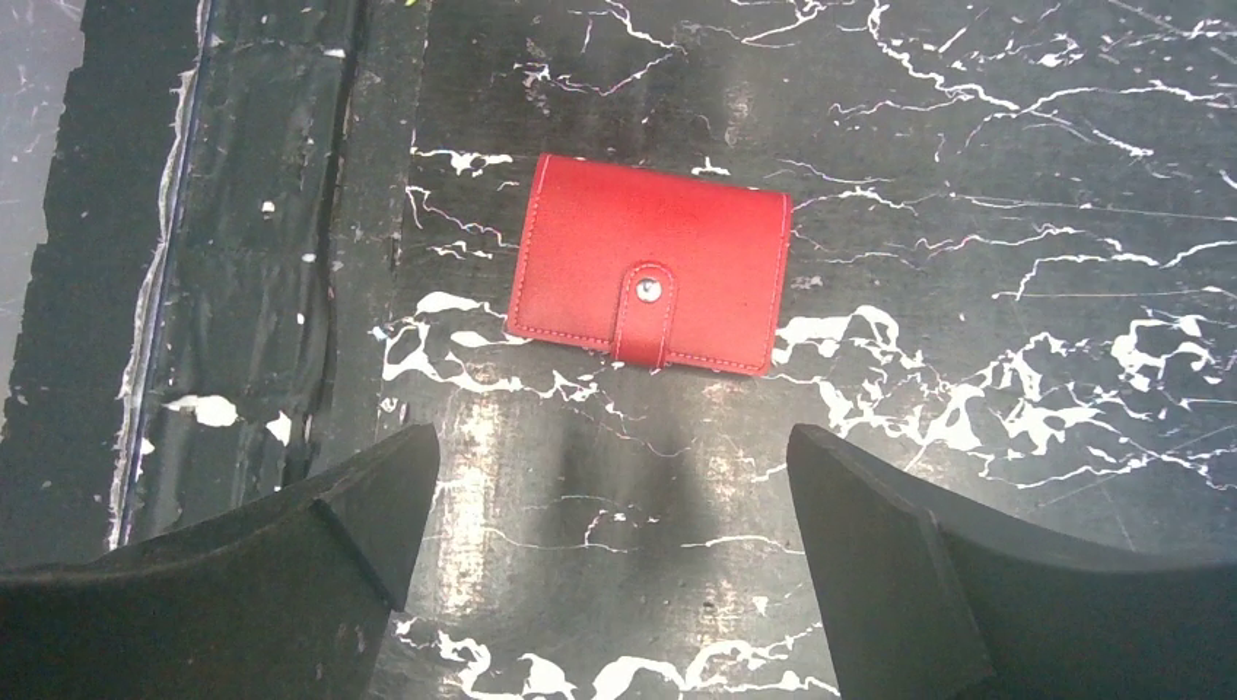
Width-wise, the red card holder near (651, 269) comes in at 10.4 cm.
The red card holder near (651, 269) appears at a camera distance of 24.6 cm.
